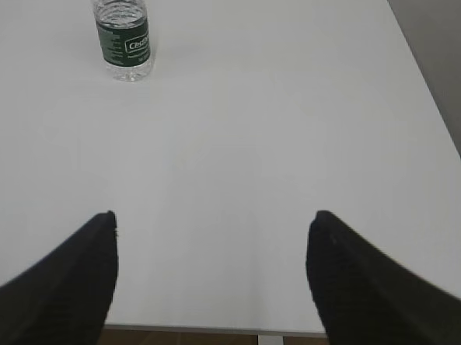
> how far to strafe and how far to raise or lower to aim at the bottle at [123, 29]
Give it in centimetres. Just the number. Positive means right and up.
-9.1, +1.3
> If the hand keeps moving straight where it points, how far until the fingertips are level with the bottle at [123, 29], in centimetres? Just the number.
34.5
